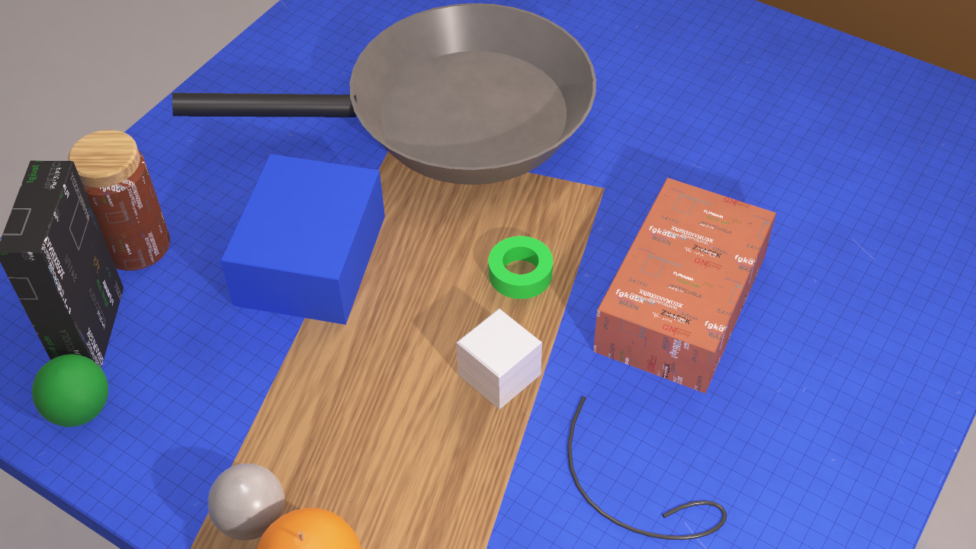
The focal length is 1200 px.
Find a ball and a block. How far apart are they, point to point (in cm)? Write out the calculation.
Ball: pixel (70, 390), depth ≈ 93.5 cm
Block: pixel (499, 358), depth ≈ 95.3 cm
Offset in the image plane ≈ 33.6 cm
Depth offset = 95.3 - 93.5 = 1.8 cm
Distance = √(offset in the image plane² + depth offset²) = √(33.6² + 1.8²) = 33.6 cm
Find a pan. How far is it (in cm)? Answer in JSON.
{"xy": [450, 93], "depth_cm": 121.6}
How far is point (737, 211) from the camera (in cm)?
103.5
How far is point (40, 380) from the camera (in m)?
0.941
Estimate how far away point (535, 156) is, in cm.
110.0
